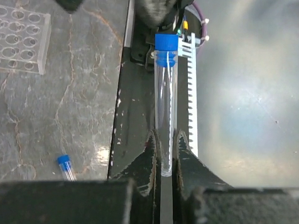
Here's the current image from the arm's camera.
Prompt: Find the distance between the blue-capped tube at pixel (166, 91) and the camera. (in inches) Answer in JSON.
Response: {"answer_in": 5.5}

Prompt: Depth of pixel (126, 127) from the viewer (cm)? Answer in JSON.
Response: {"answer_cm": 35.1}

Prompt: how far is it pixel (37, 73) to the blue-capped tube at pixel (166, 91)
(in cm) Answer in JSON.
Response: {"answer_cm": 25.9}

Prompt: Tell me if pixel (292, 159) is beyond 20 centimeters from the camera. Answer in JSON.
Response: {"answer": true}

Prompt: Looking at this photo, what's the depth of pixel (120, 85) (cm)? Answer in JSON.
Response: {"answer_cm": 37.1}

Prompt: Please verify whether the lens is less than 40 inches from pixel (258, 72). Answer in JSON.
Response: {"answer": true}

